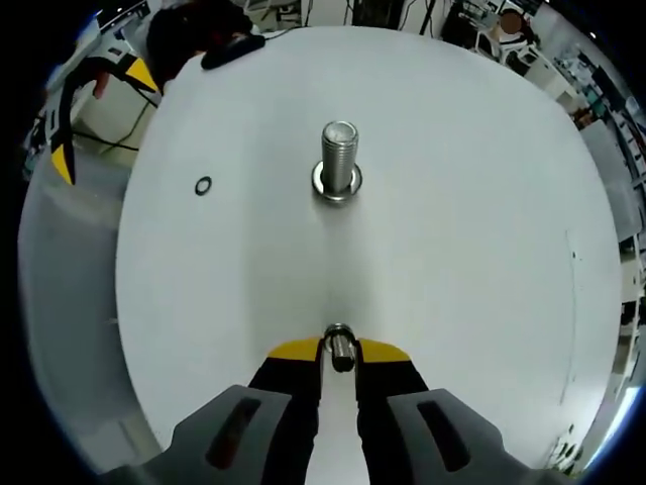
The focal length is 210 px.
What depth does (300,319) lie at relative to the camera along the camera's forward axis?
14.0cm

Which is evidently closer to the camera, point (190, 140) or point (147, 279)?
point (147, 279)

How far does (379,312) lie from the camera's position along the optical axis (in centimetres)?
14.2

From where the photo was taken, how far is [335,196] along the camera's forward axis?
14.5cm

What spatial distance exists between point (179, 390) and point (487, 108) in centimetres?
49.5

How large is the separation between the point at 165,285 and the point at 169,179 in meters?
0.107

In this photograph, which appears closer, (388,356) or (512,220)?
(388,356)

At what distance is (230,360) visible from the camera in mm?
133

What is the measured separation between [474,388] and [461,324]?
0.069 metres

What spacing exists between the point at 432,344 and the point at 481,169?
17.7 cm

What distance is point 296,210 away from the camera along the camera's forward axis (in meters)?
0.157

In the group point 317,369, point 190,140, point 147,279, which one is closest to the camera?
point 317,369

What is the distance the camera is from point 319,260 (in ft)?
0.490

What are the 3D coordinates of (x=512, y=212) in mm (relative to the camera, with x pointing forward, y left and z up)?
(161, -190, 36)

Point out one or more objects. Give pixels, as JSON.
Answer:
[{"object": "small upright bolt", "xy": [341, 345]}]

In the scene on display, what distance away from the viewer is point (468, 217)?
158 mm

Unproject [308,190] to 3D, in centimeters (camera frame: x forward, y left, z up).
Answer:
(16.0, 1.7, 4.4)

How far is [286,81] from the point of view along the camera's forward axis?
19.2cm
